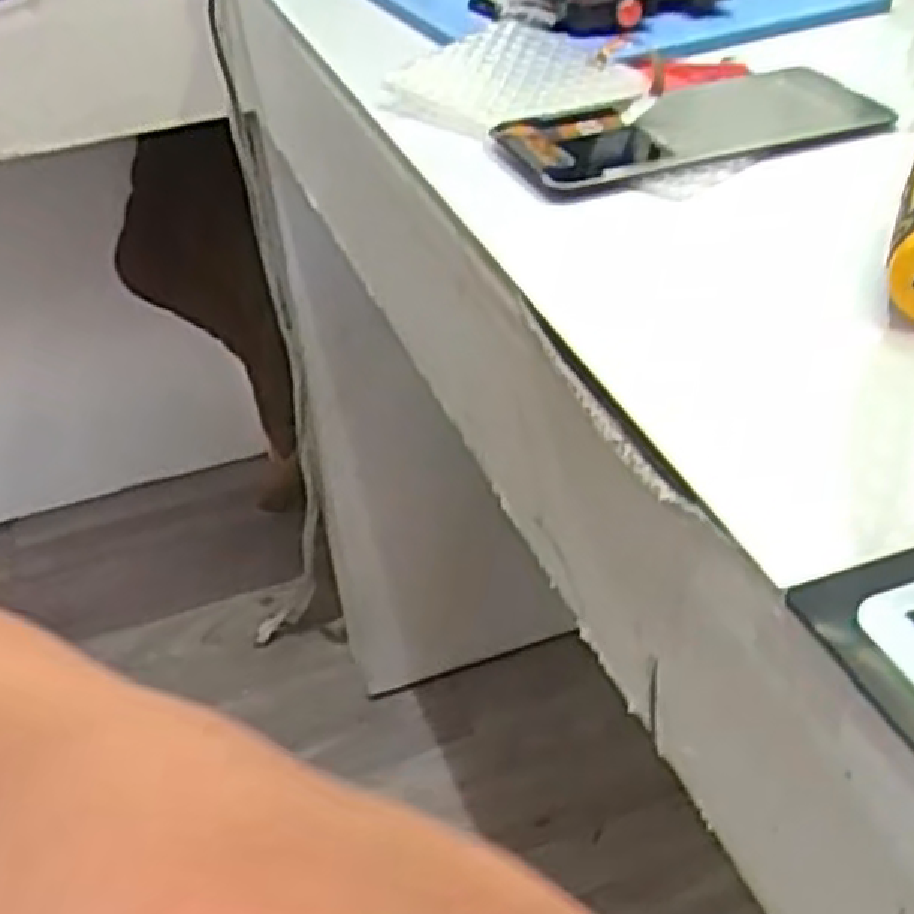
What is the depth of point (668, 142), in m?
0.474
